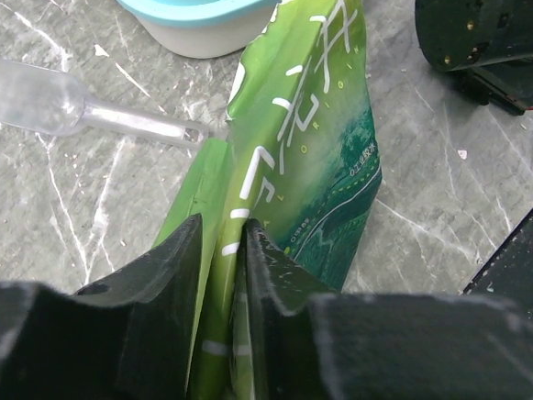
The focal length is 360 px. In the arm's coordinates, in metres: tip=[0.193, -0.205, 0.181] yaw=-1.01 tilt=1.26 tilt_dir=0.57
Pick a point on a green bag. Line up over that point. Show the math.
Green bag: at (295, 166)
Going straight down, the gripper lands at: (224, 224)
Error right in the picture: about 0.033 m
Error up in the picture: about 0.031 m
Picture right, in the arm's axes = (cos(yaw), sin(yaw)) = (cos(-1.01), sin(-1.01)) = (0.532, -0.847)
Picture up, in the arm's axes = (-sin(yaw), cos(yaw)) = (0.847, 0.532)
Move = error right * picture right + error up * picture up = 0.033 * (0.532, -0.847) + 0.031 * (0.847, 0.532) = (0.044, -0.011) m
Goal = tip + move = (0.193, -0.205) + (0.044, -0.011) = (0.237, -0.216) m
Distance to move = sqrt(0.044^2 + (-0.011)^2) = 0.045 m
Lined up before moving (within 0.02 m)? 0.045 >= 0.02, so no
